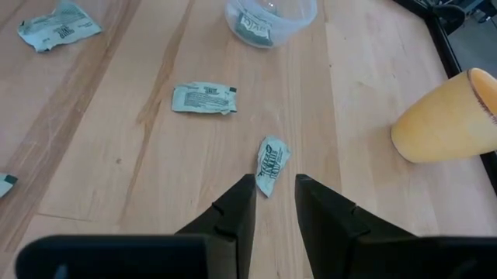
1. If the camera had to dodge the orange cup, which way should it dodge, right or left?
left
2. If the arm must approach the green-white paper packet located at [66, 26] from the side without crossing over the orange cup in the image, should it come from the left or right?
left
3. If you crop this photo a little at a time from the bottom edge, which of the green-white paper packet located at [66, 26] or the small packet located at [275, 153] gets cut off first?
the small packet
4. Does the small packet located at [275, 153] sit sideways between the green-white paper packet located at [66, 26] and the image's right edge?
yes
